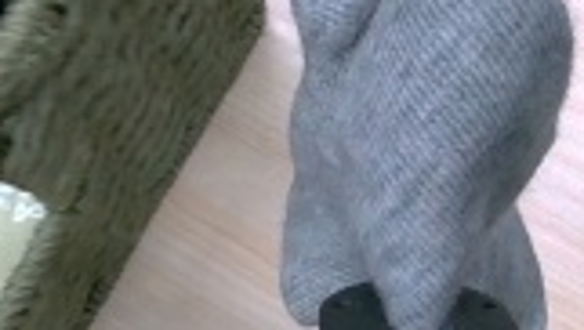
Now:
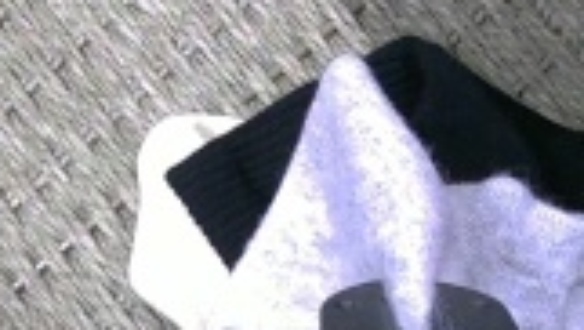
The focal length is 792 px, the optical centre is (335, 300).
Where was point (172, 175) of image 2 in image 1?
out of view
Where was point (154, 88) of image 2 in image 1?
out of view
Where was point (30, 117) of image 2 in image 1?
out of view
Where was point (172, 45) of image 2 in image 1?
out of view
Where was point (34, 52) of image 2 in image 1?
out of view
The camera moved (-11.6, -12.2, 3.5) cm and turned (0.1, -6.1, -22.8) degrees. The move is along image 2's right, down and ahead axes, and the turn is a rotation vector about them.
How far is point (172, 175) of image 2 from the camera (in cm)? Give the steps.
Match in image 1: out of view, so can't triangulate
Depth by eye ~ 20.7 cm
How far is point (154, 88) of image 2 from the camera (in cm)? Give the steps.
Match in image 1: out of view, so can't triangulate
Depth by eye ~ 24.3 cm
